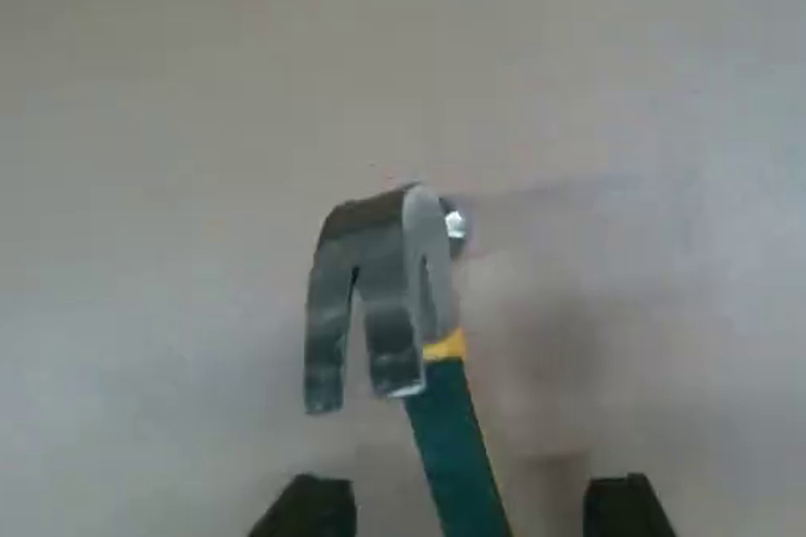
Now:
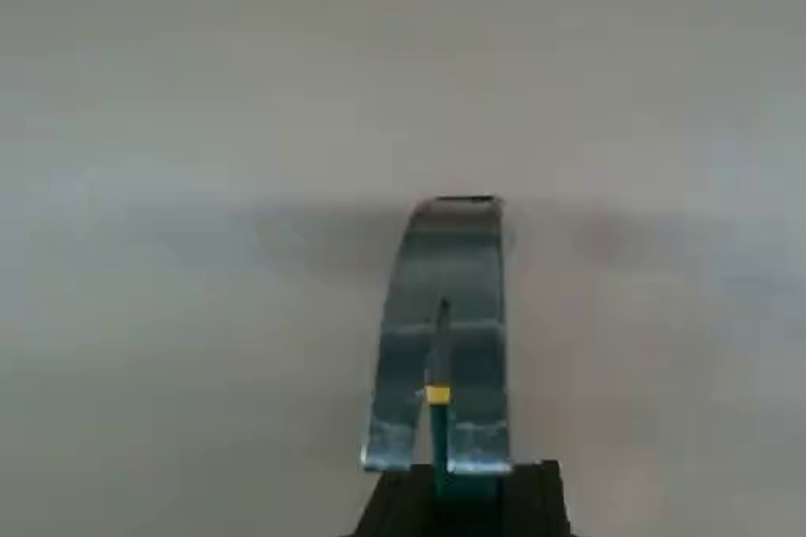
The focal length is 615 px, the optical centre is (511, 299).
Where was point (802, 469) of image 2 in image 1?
[720, 385]
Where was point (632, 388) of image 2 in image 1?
[492, 346]
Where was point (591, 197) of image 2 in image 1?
[383, 142]
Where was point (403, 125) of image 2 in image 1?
[165, 128]
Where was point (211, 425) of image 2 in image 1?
[36, 533]
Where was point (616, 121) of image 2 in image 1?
[386, 52]
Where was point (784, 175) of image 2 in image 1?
[584, 52]
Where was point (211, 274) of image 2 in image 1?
[1, 355]
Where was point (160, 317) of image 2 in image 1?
out of view
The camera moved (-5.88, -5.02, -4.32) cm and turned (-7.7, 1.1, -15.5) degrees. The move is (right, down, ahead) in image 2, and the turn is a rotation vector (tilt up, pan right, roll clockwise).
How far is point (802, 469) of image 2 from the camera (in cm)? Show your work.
Same point in image 1: (720, 385)
Lens distortion: small
Corrected for the turn = (720, 385) rotated by (7.7, -1.1, 15.5) degrees = (685, 352)
Parallax in x = 685 − 802 = -117 px
Pixels from centre = 685 − 511 = 174 px
Depth = (focal length × move right − pixels from centre × move ahead) ÷ parallax = (615 × (-5.88) − 174 × (-4.32)) ÷ (-117) = (-3616.2 − (-751.68)) ÷ (-117) = -2864.52 ÷ (-117) = 24.5 cm
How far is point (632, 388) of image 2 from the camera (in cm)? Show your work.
Same point in image 1: (492, 346)
Lens distortion: small
Corrected for the turn = (492, 346) rotated by (7.7, -1.1, 15.5) degrees = (480, 256)
Parallax in x = 480 − 632 = -152 px
Pixels from centre = 480 − 511 = -31 px
Depth = (focal length × move right − pixels from centre × move ahead) ÷ parallax = (615 × (-5.88) − (-31) × (-4.32)) ÷ (-152) = (-3616.2 − 133.92) ÷ (-152) = -3750.12 ÷ (-152) = 24.7 cm
